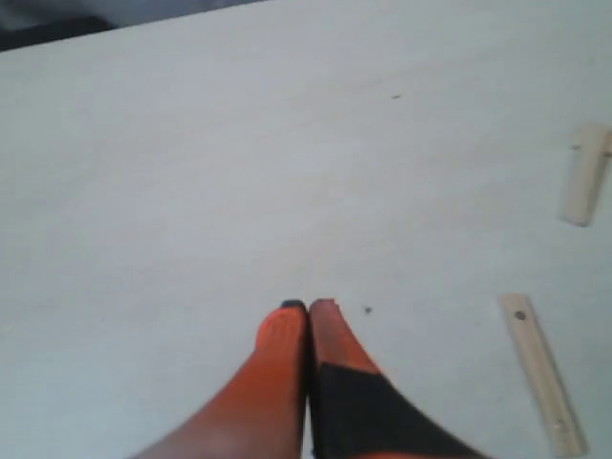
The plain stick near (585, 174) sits 16.3 inches from the camera.
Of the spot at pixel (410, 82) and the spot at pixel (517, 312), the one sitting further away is the spot at pixel (410, 82).
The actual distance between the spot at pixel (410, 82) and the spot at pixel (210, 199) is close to 9.6 inches.
